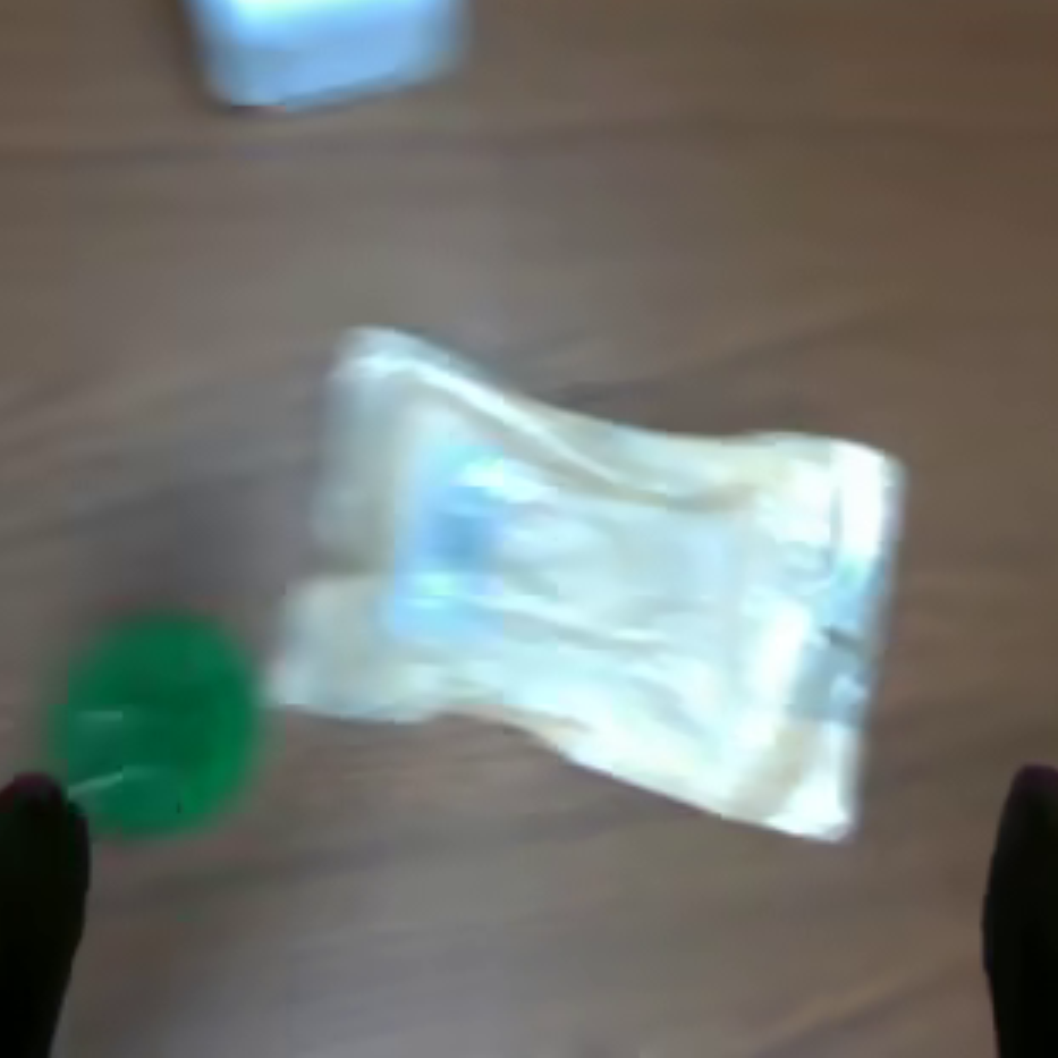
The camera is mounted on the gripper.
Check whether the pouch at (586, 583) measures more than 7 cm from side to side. yep
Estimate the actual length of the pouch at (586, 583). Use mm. 250 mm
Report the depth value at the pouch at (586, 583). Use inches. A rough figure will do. 18 in
